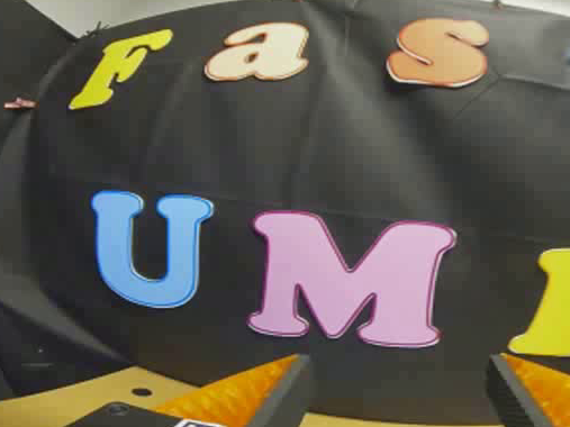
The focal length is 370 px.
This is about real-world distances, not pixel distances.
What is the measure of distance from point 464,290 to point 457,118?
0.367 m

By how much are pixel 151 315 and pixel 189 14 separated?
2.800 feet

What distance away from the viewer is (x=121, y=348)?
2.755 ft

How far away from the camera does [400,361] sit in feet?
2.129

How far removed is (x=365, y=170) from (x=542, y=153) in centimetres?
33.9

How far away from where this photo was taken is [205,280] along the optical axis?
777mm

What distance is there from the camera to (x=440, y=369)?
627 millimetres

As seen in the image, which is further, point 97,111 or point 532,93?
point 97,111

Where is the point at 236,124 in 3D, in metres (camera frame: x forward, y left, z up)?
(0.748, 0.107, 0.209)

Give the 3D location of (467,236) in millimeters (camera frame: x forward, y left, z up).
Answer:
(608, -326, -43)

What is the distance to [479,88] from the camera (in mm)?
597

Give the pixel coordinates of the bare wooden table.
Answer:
(51, 411)

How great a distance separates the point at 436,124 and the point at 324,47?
0.960 ft

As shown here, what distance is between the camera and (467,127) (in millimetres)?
602

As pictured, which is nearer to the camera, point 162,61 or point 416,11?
point 416,11

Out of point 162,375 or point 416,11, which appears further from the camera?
point 162,375

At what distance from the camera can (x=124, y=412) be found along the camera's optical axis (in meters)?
0.084

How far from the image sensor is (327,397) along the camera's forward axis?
699mm
